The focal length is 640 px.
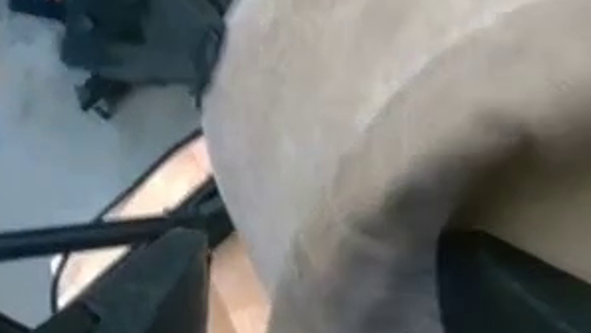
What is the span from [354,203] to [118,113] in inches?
103.45

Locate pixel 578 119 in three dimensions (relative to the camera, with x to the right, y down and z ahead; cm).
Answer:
(4.1, -0.7, 9.4)

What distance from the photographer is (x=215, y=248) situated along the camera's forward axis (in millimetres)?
659

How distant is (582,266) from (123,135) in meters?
2.50

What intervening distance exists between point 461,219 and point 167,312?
5.1 cm

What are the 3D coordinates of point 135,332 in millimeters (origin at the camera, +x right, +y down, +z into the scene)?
(-17, 17, 66)

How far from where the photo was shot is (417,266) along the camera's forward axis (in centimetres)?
10.9

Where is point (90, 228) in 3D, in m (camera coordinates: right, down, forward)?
(-0.192, 0.058, 0.589)

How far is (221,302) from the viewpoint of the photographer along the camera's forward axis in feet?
2.01

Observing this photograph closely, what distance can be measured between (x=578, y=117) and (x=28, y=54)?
4.01m

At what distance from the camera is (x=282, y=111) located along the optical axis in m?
0.15

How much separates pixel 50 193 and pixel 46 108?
2.310 ft

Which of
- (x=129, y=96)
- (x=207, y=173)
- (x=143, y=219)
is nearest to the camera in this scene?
(x=143, y=219)

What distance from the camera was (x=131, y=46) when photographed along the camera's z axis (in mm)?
214

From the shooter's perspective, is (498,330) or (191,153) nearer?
(498,330)

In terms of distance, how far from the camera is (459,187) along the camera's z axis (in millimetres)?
100

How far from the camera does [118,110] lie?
2.64 m

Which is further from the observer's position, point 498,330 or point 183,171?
point 183,171

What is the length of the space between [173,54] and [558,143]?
0.421ft

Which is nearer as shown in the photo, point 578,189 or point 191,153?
point 578,189

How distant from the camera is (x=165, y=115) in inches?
94.49

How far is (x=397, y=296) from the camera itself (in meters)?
0.11

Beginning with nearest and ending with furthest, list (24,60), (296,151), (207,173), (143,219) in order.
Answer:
(296,151), (143,219), (207,173), (24,60)
